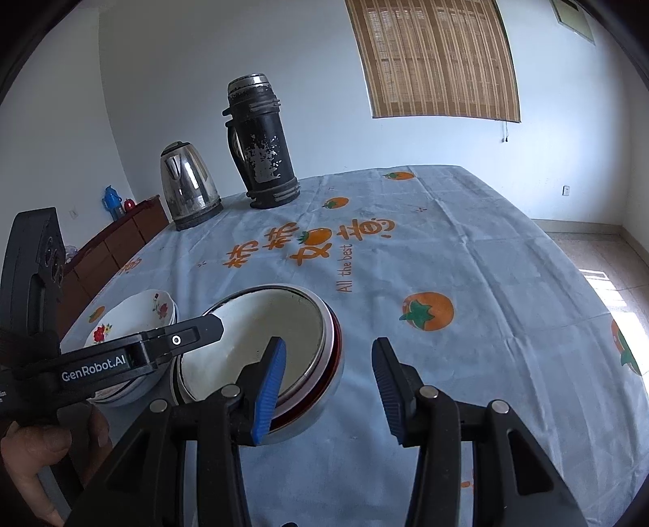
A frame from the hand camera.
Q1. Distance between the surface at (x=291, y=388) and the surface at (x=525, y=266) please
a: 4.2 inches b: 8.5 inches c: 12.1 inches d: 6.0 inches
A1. c

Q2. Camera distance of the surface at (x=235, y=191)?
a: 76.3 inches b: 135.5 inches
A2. a

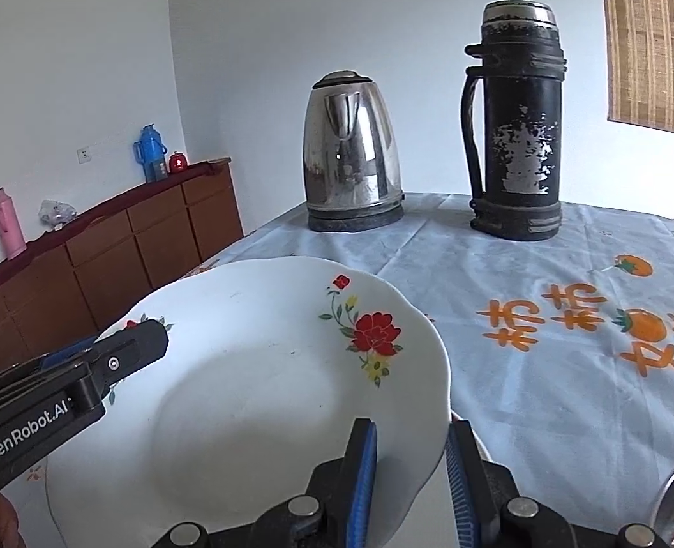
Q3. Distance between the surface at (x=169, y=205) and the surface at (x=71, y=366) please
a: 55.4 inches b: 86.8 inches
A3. b

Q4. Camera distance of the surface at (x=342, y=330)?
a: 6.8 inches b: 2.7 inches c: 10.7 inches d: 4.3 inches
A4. a

